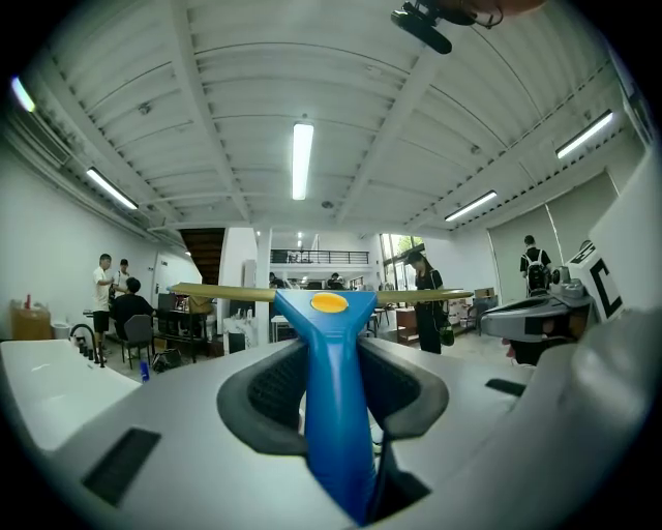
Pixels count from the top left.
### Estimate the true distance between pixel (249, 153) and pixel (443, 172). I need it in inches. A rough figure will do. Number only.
120

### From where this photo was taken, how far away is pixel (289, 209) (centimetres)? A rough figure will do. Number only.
333

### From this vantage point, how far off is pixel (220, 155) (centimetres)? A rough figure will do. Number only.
160

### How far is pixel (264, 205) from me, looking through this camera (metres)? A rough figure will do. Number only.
3.07

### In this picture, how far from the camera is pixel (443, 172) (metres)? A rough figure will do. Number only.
2.10

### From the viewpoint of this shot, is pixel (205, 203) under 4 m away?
yes

